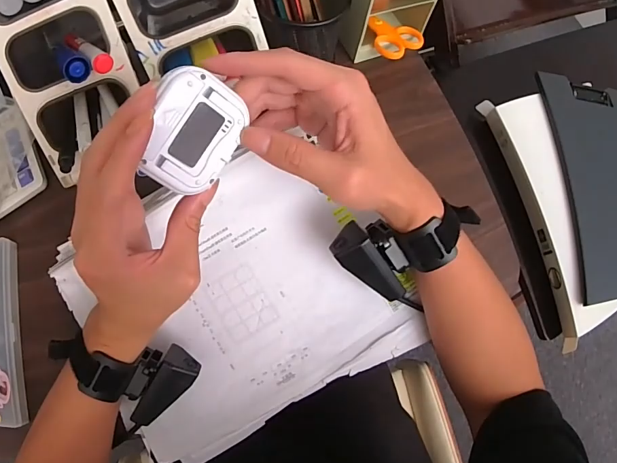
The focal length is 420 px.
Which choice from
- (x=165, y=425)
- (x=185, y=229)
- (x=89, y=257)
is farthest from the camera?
(x=165, y=425)

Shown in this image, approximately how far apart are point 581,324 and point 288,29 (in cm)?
49.5

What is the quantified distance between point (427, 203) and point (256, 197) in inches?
5.94

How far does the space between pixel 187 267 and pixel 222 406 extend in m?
0.15

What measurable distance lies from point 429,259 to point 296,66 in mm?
159

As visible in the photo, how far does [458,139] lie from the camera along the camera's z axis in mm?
410

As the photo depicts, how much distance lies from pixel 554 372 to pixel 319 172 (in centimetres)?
129.6

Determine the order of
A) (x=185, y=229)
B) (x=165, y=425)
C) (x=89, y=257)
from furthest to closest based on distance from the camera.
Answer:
(x=165, y=425), (x=185, y=229), (x=89, y=257)

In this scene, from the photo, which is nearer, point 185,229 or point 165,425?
point 185,229

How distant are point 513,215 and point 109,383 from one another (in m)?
0.54

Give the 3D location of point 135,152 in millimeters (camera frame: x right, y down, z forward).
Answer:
(-80, -37, 181)

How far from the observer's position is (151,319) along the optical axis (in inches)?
9.85

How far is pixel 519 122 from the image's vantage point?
1.651ft

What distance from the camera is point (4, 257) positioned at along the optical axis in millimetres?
317

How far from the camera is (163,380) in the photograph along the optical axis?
0.937 feet

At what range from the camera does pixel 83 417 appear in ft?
0.82

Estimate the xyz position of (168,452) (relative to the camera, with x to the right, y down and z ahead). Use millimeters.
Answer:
(-109, 191, 309)

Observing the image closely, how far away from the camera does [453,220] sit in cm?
29.2

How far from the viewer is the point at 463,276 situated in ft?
0.97

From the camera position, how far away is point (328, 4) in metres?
0.40

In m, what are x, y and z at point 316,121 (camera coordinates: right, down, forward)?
(0.007, -0.074, 0.281)
